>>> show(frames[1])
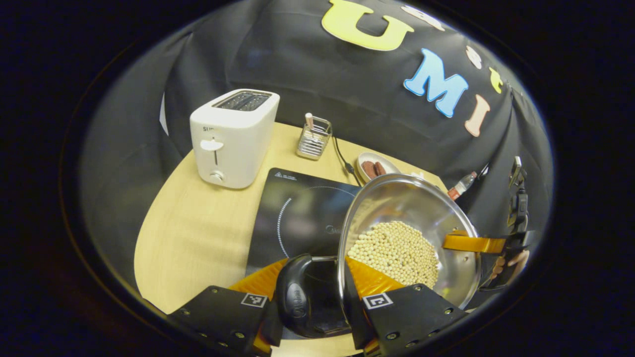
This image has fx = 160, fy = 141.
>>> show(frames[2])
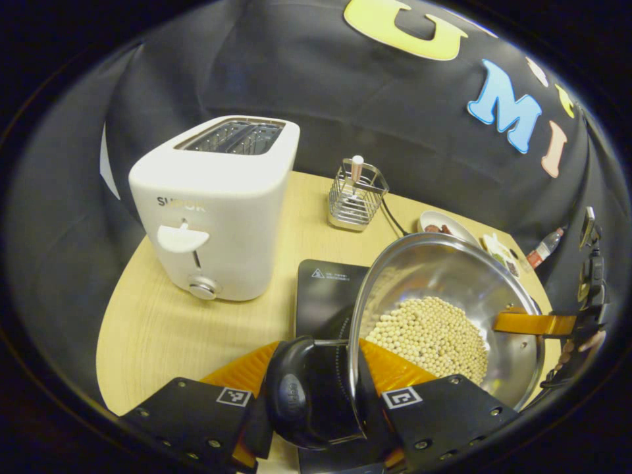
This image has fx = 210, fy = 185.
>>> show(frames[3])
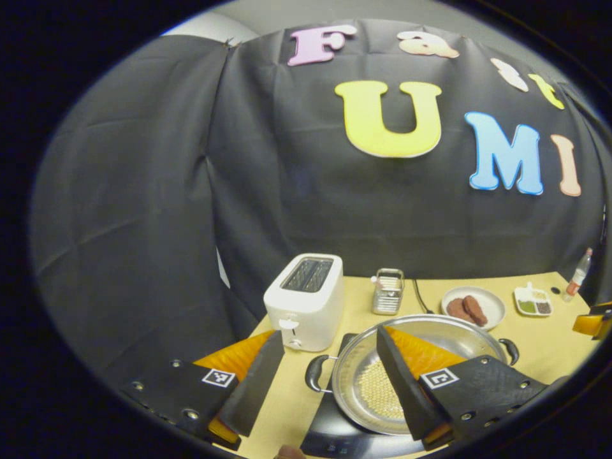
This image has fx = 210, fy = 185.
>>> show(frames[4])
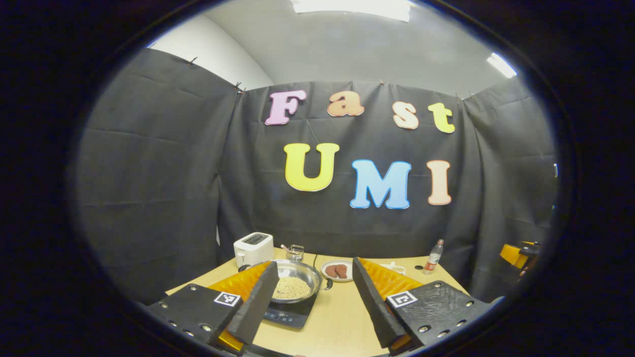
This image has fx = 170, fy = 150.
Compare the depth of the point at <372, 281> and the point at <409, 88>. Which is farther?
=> The point at <409, 88>
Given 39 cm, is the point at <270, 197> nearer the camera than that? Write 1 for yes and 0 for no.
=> 0
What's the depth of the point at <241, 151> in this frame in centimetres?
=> 100.6 cm
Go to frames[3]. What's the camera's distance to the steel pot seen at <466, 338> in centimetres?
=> 21.5 cm
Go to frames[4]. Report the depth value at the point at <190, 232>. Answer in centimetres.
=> 79.8 cm
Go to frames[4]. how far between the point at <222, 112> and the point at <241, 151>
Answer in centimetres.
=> 46.4 cm
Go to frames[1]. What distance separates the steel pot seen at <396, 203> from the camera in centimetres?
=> 24.4 cm
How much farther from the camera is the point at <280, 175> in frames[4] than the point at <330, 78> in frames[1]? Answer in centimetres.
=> 60.6 cm
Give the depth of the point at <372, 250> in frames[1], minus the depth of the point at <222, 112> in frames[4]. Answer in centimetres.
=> -82.9 cm
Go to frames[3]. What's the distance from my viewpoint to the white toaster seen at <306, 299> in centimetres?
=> 35.6 cm
